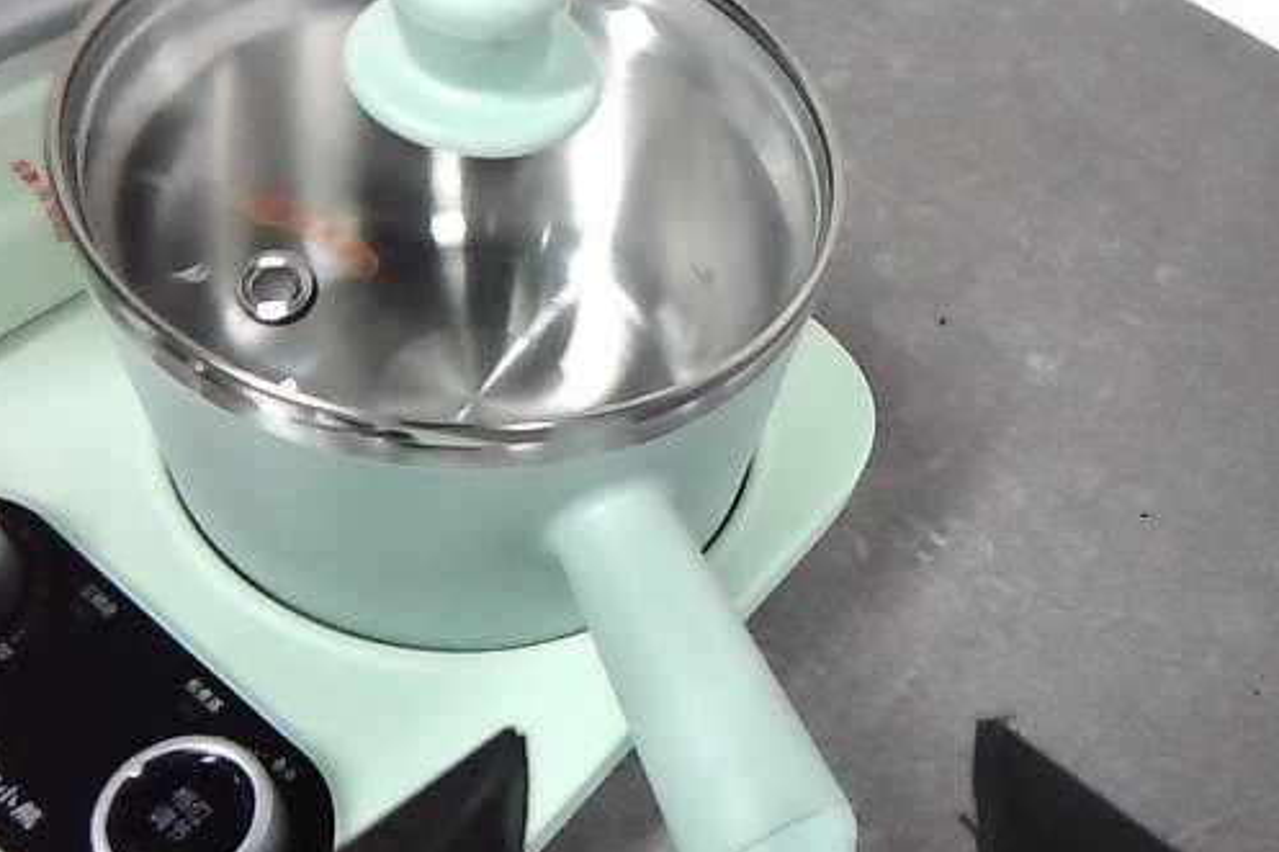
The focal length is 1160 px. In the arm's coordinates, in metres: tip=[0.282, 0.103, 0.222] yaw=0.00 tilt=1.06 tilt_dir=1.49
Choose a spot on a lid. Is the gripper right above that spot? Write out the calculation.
Lid: at (245, 204)
Going straight down, the gripper lands: below the image
Offset right in the image ≈ -0.099 m
Offset up in the image ≈ 0.142 m
Image right, in the arm's axes = (cos(yaw), sin(yaw)) = (cos(0.00), sin(0.00)) = (1.000, 0.000)
Image up, in the arm's axes = (-sin(yaw), cos(yaw)) = (0.000, 1.000)
Move = offset right × image right + offset up × image up = -0.099 × (1.000, 0.000) + 0.142 × (0.000, 1.000) = (-0.099, 0.142) m
Goal = tip + move = (0.282, 0.103) + (-0.099, 0.142) = (0.183, 0.245) m
Distance to move = √((-0.099)² + 0.142²) = 0.173 m
Lined up (within 0.02 m)? 0.173 ≥ 0.02, so no
